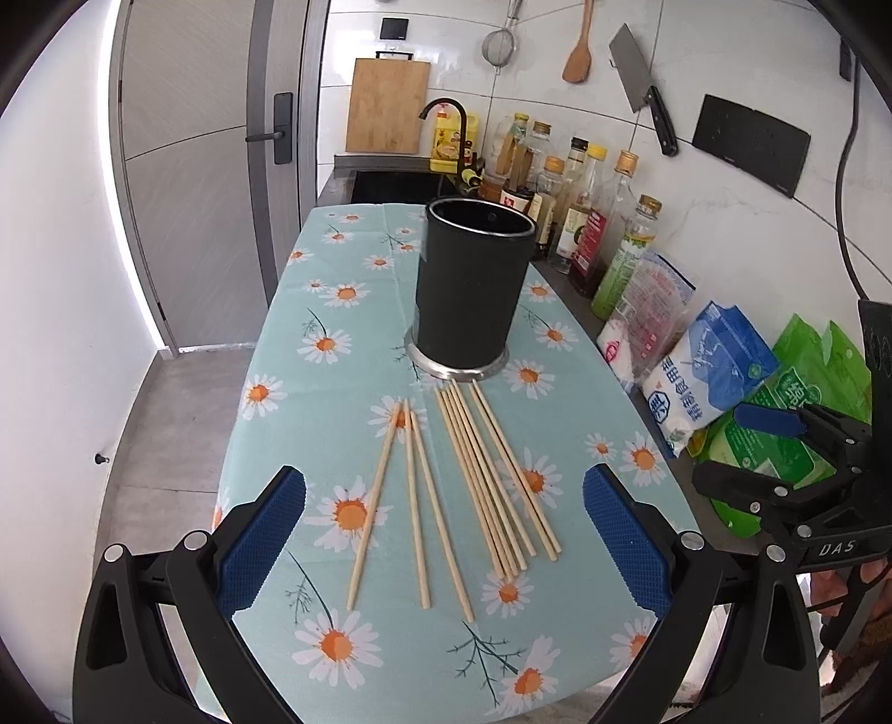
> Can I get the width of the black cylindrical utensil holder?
3.9 inches
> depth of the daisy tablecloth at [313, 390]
13.0 inches
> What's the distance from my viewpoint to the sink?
41.3 inches
